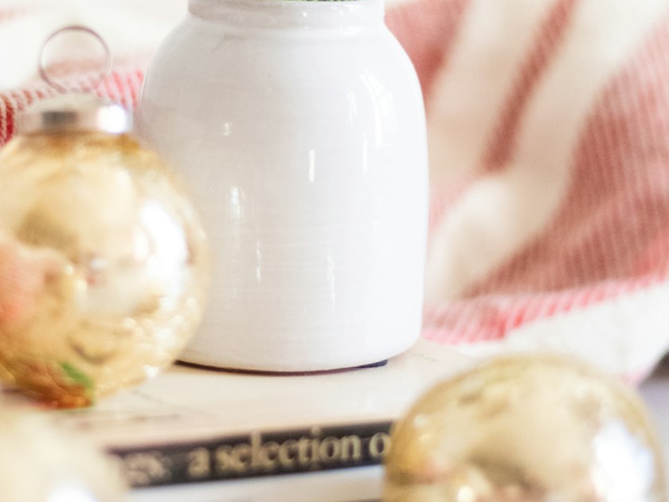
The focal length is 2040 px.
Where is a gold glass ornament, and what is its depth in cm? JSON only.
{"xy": [75, 257], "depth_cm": 60.7}
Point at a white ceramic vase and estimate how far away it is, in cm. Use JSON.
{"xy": [296, 176], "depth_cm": 67.8}
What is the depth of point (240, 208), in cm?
67.9
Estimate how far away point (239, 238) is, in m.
0.680
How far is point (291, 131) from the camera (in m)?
0.678
